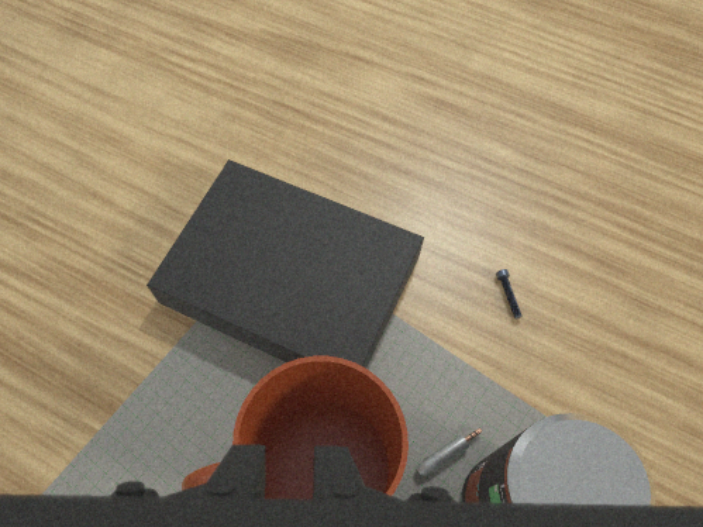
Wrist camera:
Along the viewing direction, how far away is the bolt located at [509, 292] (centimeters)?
The depth is 44.2 centimeters.
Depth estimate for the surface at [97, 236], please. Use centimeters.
46.5 centimeters or so.
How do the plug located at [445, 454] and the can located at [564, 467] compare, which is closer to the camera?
The nearer one is the can.
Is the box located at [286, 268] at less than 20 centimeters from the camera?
No.
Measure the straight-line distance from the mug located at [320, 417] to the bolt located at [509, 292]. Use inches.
About 6.5 inches.
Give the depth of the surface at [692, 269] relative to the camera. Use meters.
The surface at [692, 269] sits about 0.462 meters away.
